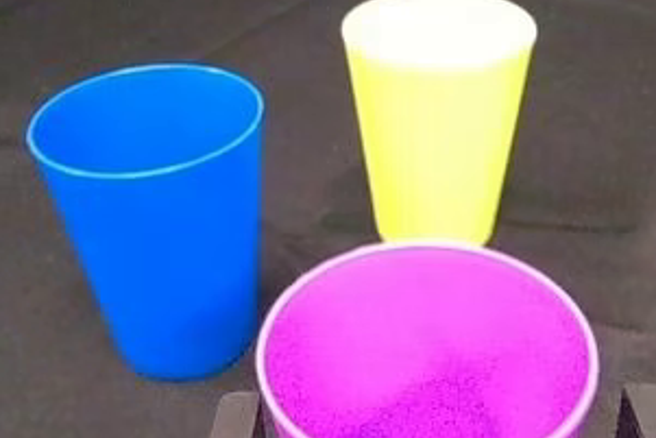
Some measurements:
End to end, the blue cup near [149, 153] spans about 9.4 cm.
A gripper closing on the blue cup near [149, 153] needs an opening of about 5.2 cm.
From the camera's viewpoint, the farther of the purple cup near [430, 367] and the blue cup near [149, 153] is the blue cup.
